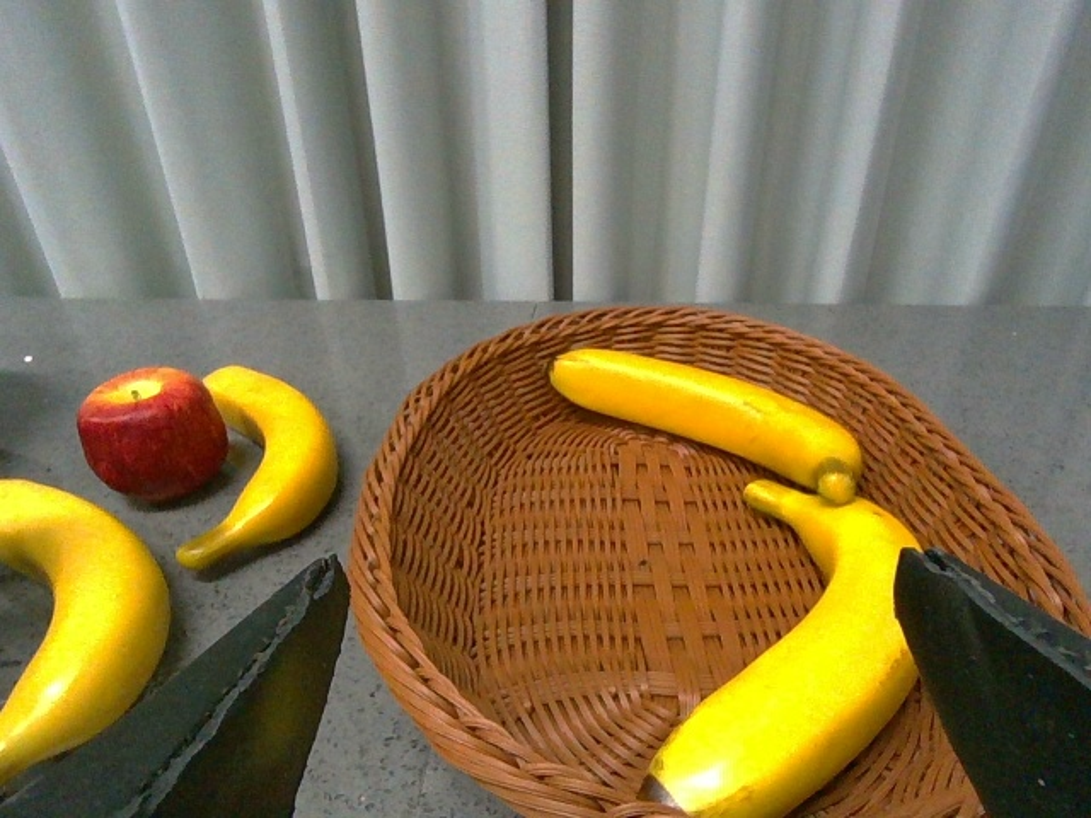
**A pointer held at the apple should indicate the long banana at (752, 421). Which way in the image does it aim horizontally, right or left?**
Right.

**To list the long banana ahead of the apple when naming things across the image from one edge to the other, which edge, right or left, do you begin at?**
Right.

